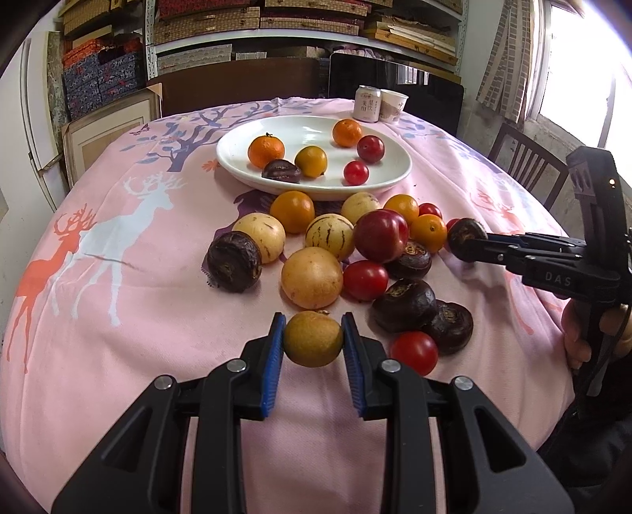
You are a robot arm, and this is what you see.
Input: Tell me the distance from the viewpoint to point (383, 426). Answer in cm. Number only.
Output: 10.7
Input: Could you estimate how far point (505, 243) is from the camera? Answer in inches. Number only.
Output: 5.8
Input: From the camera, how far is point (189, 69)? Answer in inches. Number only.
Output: 31.5
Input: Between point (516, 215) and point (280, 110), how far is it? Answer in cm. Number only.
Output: 55.6
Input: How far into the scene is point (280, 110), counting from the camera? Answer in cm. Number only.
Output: 51.5
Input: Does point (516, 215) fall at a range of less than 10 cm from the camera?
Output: No.
